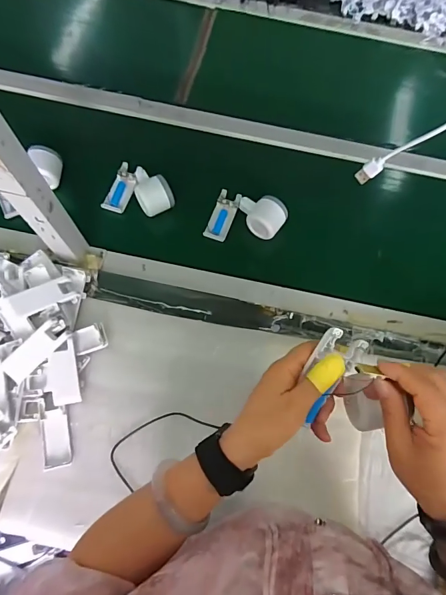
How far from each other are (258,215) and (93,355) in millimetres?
362

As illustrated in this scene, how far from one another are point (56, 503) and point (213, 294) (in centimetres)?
39.1

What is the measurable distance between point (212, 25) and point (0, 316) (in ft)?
2.571

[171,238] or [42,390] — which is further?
[171,238]

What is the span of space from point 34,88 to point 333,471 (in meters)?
0.831

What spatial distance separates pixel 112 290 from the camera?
65.0 centimetres

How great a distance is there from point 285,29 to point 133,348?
32.89 inches

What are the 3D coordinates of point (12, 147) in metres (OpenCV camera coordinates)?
(-0.241, -0.168, 0.461)

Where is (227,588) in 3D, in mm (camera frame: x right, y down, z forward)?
(3, 206, 246)

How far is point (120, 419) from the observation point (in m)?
0.565

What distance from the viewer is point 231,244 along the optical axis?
2.268 feet

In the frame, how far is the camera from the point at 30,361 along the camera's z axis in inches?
21.83

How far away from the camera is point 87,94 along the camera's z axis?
78.2cm

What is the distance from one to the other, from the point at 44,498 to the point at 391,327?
23.62 inches

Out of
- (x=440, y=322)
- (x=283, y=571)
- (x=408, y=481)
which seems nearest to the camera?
(x=283, y=571)

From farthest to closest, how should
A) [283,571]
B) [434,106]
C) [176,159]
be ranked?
[434,106], [176,159], [283,571]

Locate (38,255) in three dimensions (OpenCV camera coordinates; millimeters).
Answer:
(-291, -62, 616)

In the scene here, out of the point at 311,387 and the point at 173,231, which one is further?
the point at 173,231

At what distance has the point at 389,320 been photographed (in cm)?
63.5

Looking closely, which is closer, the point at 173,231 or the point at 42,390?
the point at 42,390

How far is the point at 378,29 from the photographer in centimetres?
91.4

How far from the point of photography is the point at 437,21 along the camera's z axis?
881 millimetres

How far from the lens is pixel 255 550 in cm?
28.4
